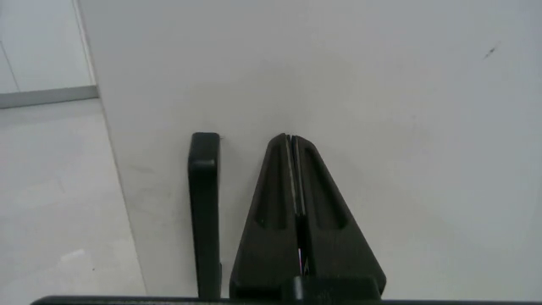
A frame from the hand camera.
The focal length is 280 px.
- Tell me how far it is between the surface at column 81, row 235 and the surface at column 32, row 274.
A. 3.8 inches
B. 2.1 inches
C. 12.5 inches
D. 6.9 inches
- D.
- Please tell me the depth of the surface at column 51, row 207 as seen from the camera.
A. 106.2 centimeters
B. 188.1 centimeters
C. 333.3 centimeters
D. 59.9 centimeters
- A.
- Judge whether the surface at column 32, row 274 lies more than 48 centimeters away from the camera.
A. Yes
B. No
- A.
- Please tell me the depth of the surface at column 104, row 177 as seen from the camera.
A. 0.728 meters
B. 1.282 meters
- B.
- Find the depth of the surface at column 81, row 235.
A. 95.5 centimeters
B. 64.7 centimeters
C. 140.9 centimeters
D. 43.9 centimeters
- A.
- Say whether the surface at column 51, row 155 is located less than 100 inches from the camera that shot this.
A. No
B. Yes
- B.
